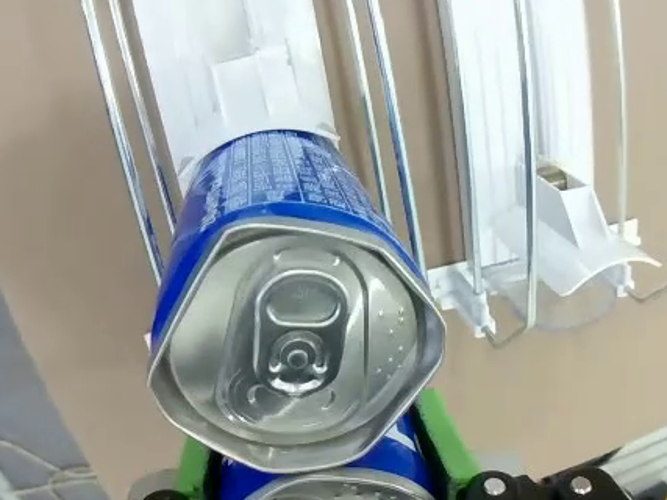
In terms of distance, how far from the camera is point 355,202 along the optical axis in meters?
0.11

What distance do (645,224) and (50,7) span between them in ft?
0.98

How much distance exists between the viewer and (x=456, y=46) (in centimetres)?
21.2

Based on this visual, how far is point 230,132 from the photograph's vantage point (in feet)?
0.69

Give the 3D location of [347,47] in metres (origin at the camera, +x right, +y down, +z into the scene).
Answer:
(0.006, -0.079, 0.211)

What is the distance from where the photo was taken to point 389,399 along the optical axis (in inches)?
3.92

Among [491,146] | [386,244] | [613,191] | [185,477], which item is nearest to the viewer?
[386,244]

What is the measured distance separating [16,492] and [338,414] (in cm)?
171.6

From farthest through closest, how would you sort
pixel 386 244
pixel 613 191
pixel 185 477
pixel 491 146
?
pixel 613 191 > pixel 491 146 > pixel 185 477 > pixel 386 244

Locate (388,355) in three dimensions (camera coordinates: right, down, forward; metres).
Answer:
(0.010, 0.018, 0.097)

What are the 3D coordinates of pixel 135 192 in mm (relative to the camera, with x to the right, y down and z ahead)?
(-81, -24, 220)

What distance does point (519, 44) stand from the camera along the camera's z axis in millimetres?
216

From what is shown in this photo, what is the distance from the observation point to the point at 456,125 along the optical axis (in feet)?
0.75

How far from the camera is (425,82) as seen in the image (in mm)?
221

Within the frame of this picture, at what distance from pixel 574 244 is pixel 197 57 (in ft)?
0.52

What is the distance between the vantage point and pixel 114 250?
0.23 metres

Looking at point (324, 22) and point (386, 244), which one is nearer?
point (386, 244)

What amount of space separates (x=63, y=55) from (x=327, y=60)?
104 mm

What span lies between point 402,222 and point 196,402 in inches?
6.42

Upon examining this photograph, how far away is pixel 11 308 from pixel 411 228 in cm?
18.7

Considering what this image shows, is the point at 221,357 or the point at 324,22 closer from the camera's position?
the point at 221,357

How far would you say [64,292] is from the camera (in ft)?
0.77

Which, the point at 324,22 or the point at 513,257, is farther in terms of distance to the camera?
the point at 513,257
